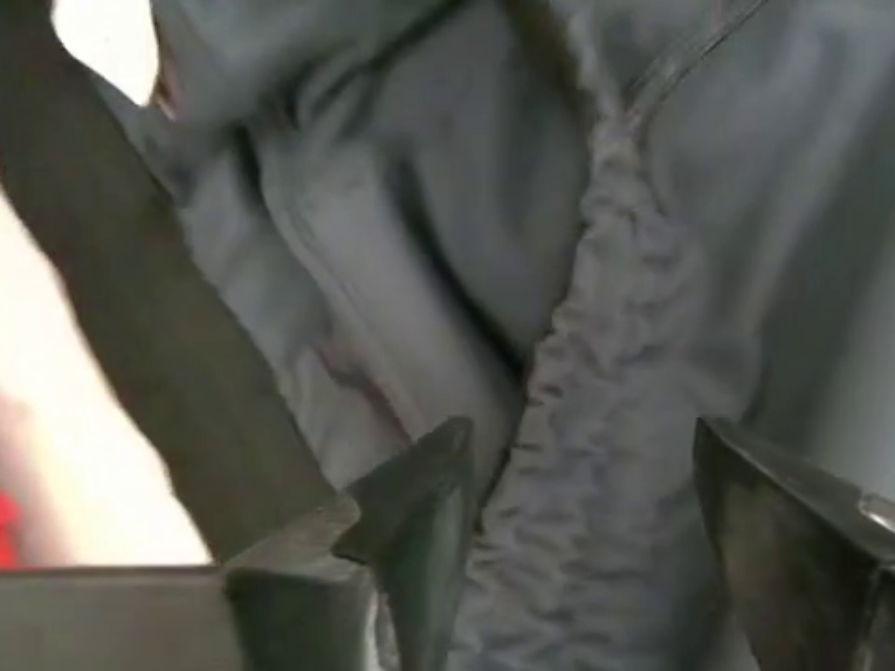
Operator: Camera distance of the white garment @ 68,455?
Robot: Around 7.1in.
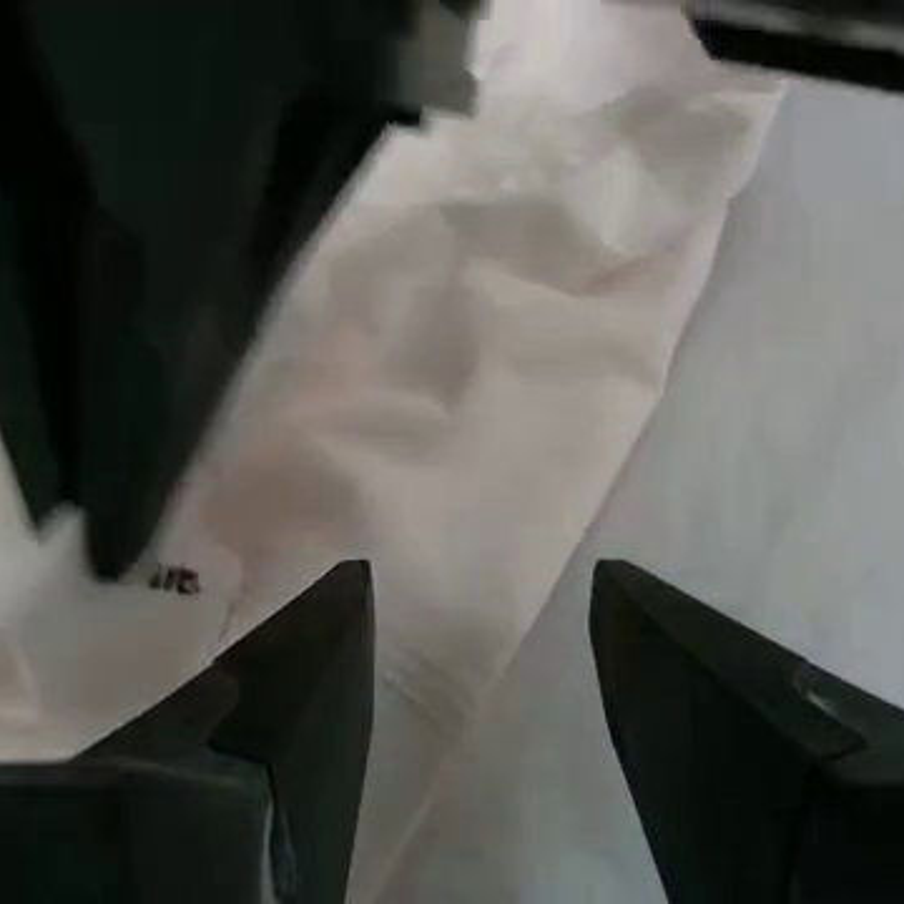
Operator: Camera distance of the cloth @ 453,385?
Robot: Around 5.8in.
